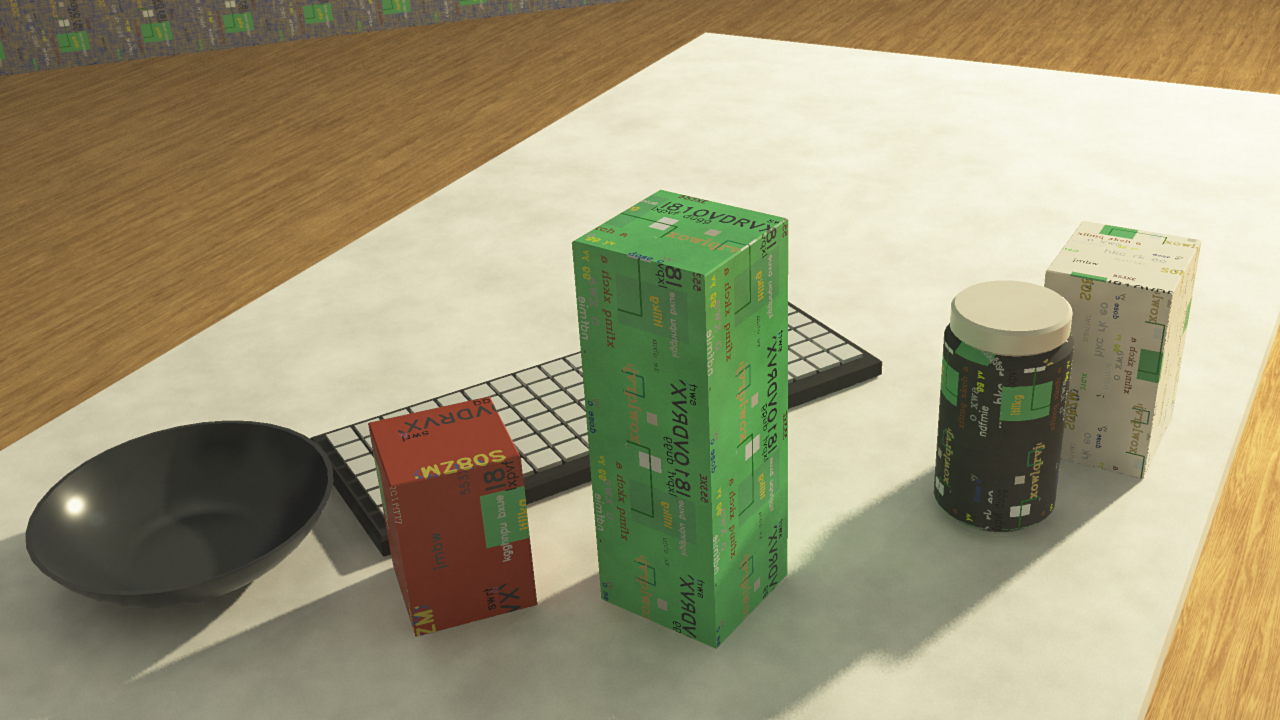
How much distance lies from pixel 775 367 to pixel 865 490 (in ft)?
0.568

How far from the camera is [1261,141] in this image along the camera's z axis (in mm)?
1261

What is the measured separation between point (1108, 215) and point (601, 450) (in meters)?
0.630

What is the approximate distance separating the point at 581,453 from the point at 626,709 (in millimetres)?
205

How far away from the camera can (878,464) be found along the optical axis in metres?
0.837

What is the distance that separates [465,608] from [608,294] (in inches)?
7.82

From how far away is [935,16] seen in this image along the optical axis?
3.866 meters

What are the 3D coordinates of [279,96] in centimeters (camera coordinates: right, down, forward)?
(-93.1, -68.0, 354.1)

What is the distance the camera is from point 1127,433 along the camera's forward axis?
80.1 centimetres

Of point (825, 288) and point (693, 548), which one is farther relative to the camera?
point (825, 288)

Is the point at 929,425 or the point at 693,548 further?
the point at 929,425

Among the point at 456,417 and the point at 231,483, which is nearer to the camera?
the point at 456,417

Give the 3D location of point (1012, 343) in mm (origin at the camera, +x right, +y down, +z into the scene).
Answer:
(193, -9, 710)

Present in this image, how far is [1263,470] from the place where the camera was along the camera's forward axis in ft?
6.176

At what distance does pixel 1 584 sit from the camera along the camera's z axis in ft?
2.553

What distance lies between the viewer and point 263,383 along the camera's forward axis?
0.964 meters

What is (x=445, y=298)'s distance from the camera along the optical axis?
1.066 metres
